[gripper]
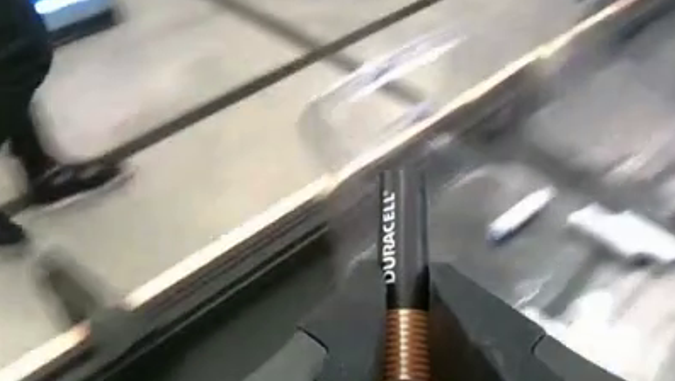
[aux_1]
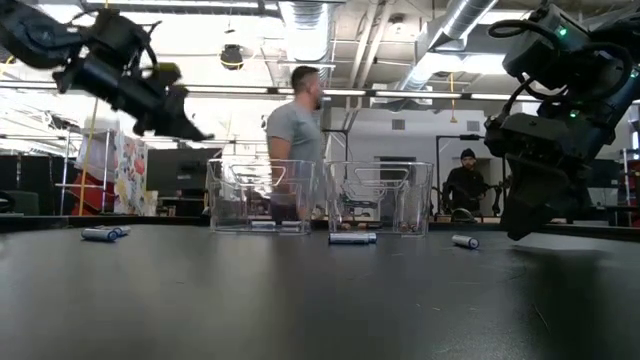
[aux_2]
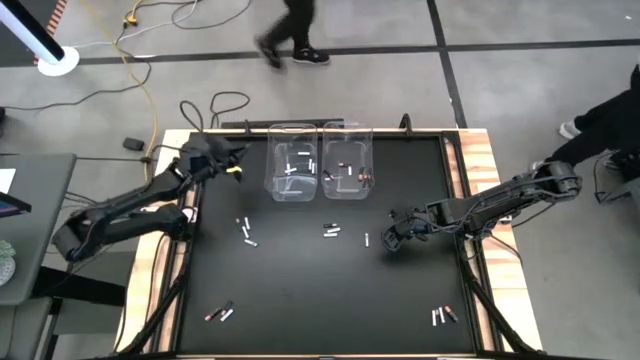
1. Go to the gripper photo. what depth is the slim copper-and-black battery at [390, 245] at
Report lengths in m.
0.099 metres.
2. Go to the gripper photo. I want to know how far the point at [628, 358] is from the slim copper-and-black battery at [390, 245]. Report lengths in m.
0.203 metres.
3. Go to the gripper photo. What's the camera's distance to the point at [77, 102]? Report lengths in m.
1.941 metres.
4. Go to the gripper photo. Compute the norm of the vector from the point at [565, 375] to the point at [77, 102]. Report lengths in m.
2.122 metres.
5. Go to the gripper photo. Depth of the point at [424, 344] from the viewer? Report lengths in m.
0.092 metres.
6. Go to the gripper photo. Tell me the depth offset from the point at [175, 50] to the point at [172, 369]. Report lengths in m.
-1.927 metres.
